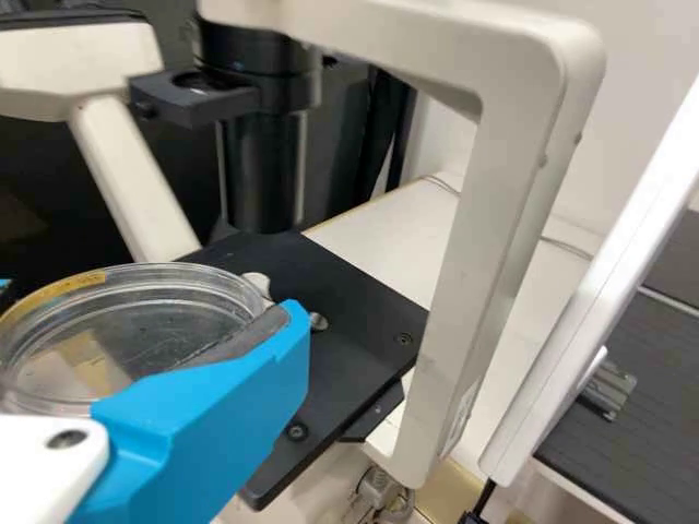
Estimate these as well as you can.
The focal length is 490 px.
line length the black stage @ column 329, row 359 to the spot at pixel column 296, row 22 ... 185 mm.
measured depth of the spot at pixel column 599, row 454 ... 317 mm.
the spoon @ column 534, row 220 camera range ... Can't see any spoon.
